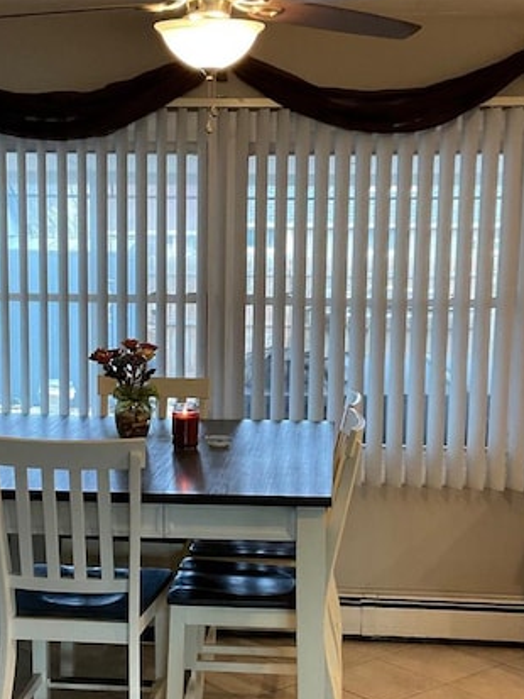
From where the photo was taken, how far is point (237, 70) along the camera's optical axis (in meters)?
4.40

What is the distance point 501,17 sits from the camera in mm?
4437

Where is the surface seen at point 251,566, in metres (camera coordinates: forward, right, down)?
(3.66, -0.03, 0.69)

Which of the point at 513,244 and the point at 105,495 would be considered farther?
the point at 513,244

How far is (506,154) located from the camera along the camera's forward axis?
4.42 m

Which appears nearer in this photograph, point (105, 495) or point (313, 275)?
point (105, 495)

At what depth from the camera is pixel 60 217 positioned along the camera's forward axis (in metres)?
4.49

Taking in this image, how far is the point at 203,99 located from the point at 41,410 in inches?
53.1

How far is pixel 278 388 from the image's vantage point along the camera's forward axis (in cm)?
451

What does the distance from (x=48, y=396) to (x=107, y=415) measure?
34 cm

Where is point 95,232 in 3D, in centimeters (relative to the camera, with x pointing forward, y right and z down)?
(448, -64, -45)

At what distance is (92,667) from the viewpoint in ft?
13.8

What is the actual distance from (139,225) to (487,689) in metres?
2.14

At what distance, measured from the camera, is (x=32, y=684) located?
3403 mm

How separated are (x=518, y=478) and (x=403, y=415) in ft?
1.64

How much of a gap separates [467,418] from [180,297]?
120 centimetres

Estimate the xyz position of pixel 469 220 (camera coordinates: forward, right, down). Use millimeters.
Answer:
(4459, 778, -480)

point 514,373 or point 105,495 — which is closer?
point 105,495

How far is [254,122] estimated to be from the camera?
4.44m

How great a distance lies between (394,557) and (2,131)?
2.24 meters

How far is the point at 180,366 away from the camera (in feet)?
14.9
